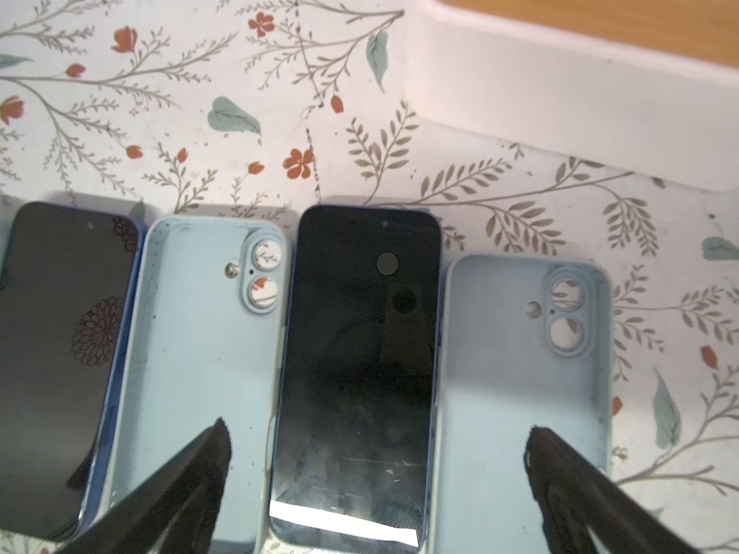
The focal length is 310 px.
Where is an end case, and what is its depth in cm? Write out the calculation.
Position in the image: (515, 393)
Opposite edges: (437, 403), (611, 414)
Apparent size = √((611 − 437)² + (414 − 403)²) = 174 px
Physical size ≈ 8.1 cm
Depth = focal length × physical size ÷ apparent size = 310 × 8.1 ÷ 174 = 14.4 cm
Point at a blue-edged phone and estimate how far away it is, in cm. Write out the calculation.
Position in the image: (361, 335)
Opposite edges: (274, 375), (437, 385)
Apparent size = √((437 − 274)² + (385 − 375)²) = 163 px
Physical size ≈ 8.1 cm
Depth = focal length × physical size ÷ apparent size = 310 × 8.1 ÷ 163 = 15.4 cm
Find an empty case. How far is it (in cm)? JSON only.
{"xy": [199, 364], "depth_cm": 15.7}
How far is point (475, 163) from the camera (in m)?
0.16
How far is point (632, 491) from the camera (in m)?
0.14
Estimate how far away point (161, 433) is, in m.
0.15
